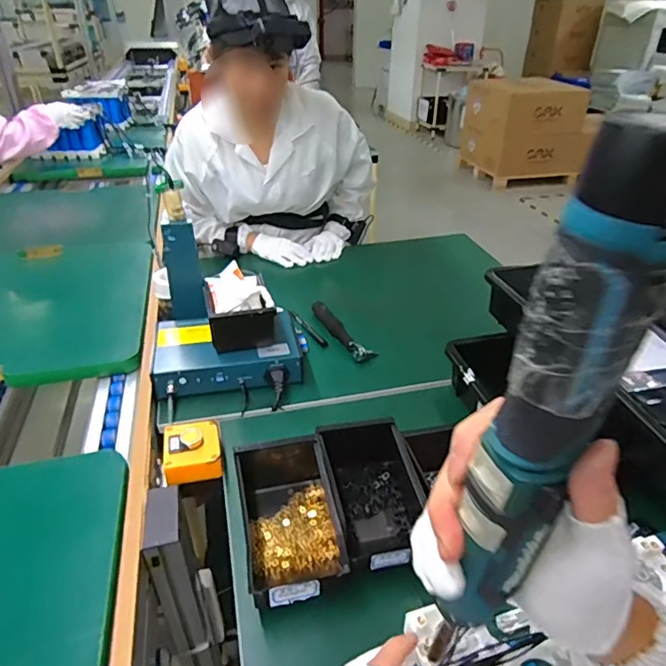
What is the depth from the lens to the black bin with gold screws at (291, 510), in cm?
59.1
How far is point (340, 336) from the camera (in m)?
0.955
